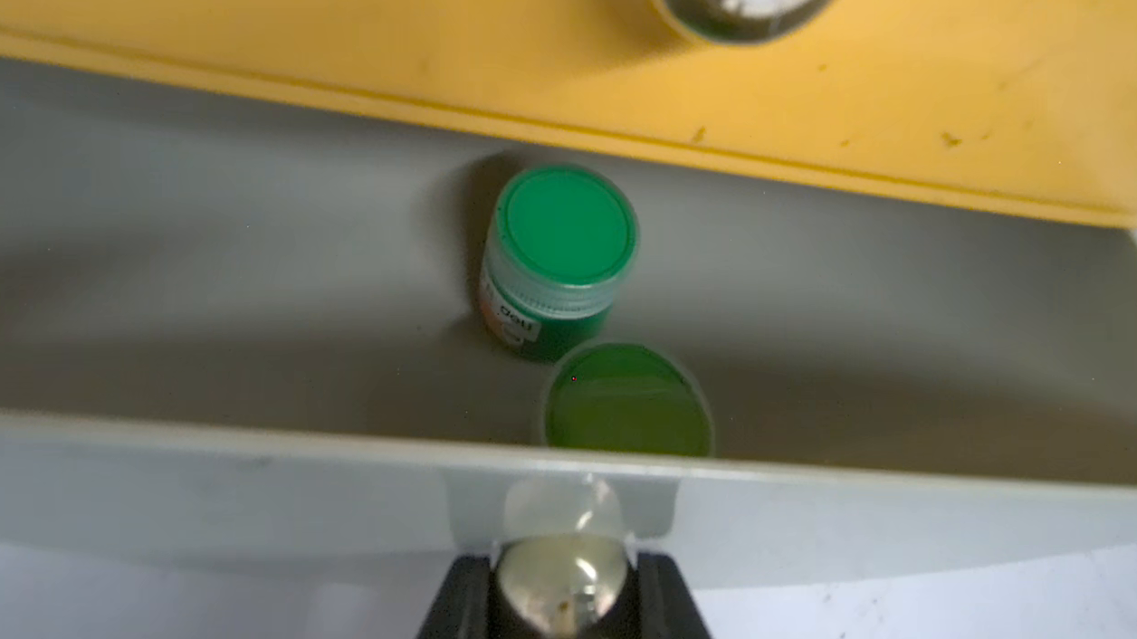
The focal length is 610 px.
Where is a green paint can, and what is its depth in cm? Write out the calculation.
Position in the image: (562, 234)
Edge pixels: (487, 237), (618, 286)
Apparent span = sqrt((618 - 487)^2 + (286 - 237)^2) = 140 px
True span ≈ 2.9 cm
Depth = focal length * true span / apparent span = 610 * 2.9 / 140 = 12.6 cm
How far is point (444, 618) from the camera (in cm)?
7.9
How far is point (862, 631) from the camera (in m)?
0.157
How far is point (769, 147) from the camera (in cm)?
9.0
